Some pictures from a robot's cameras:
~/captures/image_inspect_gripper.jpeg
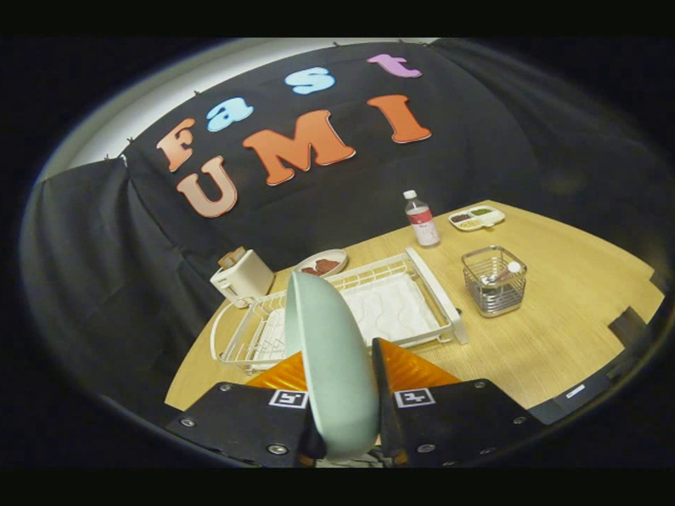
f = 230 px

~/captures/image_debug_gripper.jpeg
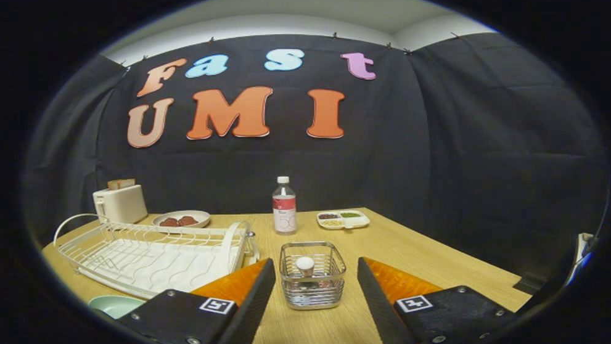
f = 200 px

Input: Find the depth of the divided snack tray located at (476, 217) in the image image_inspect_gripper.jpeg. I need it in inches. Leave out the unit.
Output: 23.1
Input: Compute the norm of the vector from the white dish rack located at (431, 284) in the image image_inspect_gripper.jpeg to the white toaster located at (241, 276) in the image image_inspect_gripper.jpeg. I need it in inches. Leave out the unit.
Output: 21.1
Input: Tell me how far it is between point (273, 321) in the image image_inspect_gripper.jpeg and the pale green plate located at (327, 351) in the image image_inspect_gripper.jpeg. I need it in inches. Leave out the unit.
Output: 18.5
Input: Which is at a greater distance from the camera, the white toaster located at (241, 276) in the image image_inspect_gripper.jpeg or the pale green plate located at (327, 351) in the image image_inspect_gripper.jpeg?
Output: white toaster
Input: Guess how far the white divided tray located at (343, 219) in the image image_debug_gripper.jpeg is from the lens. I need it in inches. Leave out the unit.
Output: 23.5
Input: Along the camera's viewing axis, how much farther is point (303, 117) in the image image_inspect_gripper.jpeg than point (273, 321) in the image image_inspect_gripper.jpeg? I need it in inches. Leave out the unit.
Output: 5.8
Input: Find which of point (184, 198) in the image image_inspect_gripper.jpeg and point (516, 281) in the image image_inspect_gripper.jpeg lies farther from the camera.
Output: point (184, 198) in the image image_inspect_gripper.jpeg
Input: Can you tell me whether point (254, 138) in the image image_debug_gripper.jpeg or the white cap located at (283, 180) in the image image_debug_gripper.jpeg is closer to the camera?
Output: white cap located at (283, 180) in the image image_debug_gripper.jpeg
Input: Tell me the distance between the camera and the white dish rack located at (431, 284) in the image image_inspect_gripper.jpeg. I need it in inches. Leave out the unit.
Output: 11.2
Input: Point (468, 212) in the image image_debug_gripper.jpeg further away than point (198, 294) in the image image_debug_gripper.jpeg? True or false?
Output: true
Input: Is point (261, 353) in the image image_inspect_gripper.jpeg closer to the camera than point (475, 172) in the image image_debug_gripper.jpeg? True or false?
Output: true
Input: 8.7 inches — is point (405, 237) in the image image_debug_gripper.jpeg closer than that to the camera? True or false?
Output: false
